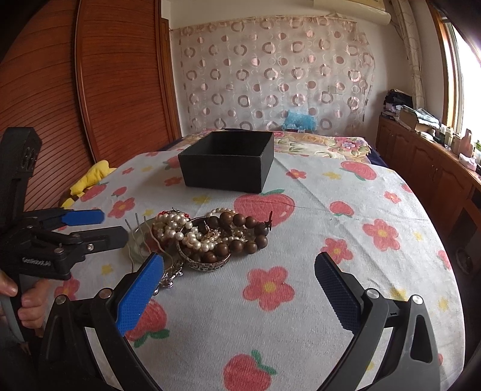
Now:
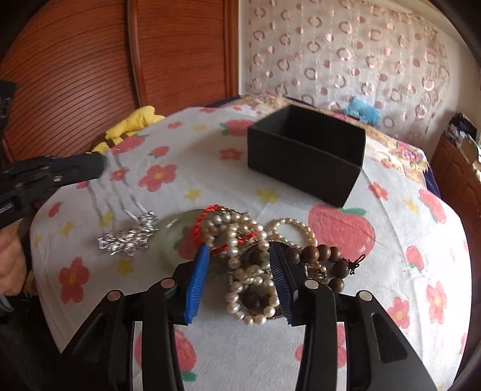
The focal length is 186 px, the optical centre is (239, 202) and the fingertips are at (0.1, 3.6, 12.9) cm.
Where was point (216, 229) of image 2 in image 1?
[164, 222]
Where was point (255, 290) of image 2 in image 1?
[196, 251]
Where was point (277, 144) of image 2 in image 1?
[201, 161]
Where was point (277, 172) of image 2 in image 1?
[206, 182]
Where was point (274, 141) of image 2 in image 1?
[198, 160]
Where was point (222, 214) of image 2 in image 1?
[165, 215]
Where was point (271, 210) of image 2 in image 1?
[205, 208]
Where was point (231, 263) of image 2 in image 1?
[177, 245]
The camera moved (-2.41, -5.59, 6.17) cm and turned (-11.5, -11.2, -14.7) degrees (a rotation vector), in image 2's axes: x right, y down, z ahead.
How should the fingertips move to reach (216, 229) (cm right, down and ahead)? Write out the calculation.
In image 1: (164, 222)
Lens distortion: small
Without the rotation = (164, 222) rotated by (11.5, 11.2, 14.7) degrees = (205, 171)
Parallax in y = 171 - 229 = -58 px
Pixels from centre = 171 - 202 = -31 px
Depth = (focal length * move down - pixels from centre * move ahead) / parallax = (186 * (-5.59) - (-31) * 6.17) / (-58) = (-1039.74 - (-191.27)) / (-58) = -848.47 / (-58) = 14.6 cm
Right of the camera = (x - centre x) * depth / focal length = (216 - 239) * 14.6 / 186 = -1.8 cm
Down from the camera = (y - centre y) * depth / focal length = (229 - 202) * 14.6 / 186 = 2.1 cm
From the fingertips = (right, down, depth) - fingertips = (-1.8, 2.1, 14.6) - (0.1, 3.6, 12.9) = (-1.9, -1.5, 1.7) cm
Between the fingers? no
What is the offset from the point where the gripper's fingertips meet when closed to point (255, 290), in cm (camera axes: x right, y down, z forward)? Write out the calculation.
In image 1: (196, 251)
Lens distortion: small
Without the rotation = (196, 251) rotated by (11.5, 11.2, 14.7) degrees = (228, 205)
Parallax in y = 205 - 290 = -85 px
Pixels from centre = 205 - 202 = 3 px
Depth = (focal length * move down - pixels from centre * move ahead) / parallax = (186 * (-5.59) - 3 * 6.17) / (-85) = (-1039.74 - 18.51) / (-85) = -1058.25 / (-85) = 12.4 cm
Right of the camera ≈ 1.2 cm
Down from the camera ≈ 6.3 cm
From the fingertips = (right, down, depth) - fingertips = (1.2, 6.3, 12.4) - (0.1, 3.6, 12.9) = (1.1, 2.7, -0.5) cm
Between the fingers? no
